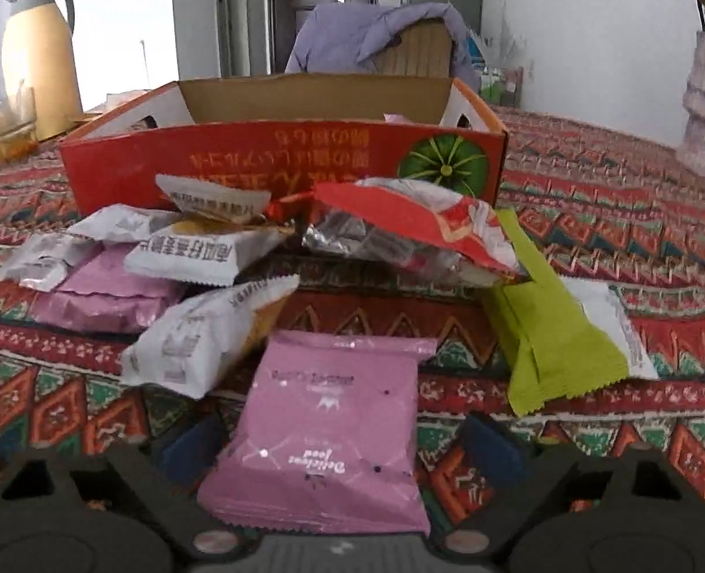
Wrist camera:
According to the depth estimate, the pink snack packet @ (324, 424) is 12.6cm from the camera.
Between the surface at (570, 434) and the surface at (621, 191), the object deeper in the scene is the surface at (621, 191).
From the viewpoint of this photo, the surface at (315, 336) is 16.4cm away.
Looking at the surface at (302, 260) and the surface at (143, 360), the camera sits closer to the surface at (143, 360).
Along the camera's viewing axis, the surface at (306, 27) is 110.1cm out.
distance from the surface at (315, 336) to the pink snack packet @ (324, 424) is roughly 4.4cm
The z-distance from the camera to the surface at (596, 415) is 16.1cm.
